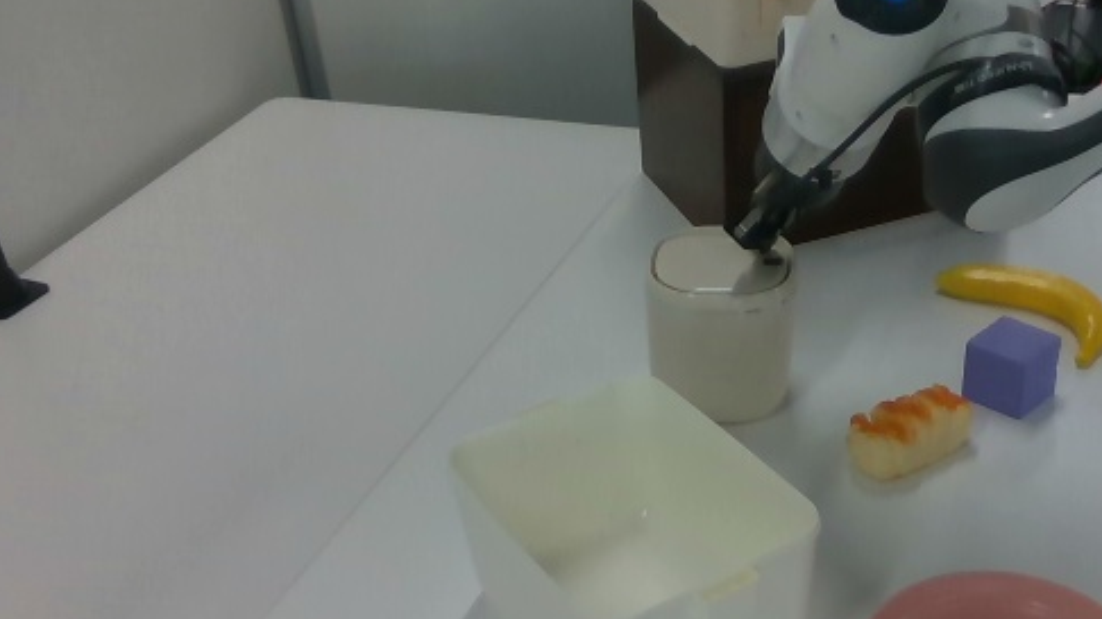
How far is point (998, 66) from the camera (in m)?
0.92
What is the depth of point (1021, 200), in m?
0.92
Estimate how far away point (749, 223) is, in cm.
111.9
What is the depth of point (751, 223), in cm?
111.9
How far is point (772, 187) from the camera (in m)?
1.08
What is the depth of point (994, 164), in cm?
90.3
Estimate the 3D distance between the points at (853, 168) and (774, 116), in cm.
7.2
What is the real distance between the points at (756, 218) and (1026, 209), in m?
0.25
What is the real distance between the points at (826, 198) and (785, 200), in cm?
3.2
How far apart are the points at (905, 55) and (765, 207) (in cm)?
23.5
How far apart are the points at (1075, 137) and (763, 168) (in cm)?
26.6
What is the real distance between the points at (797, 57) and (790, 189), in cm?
13.5
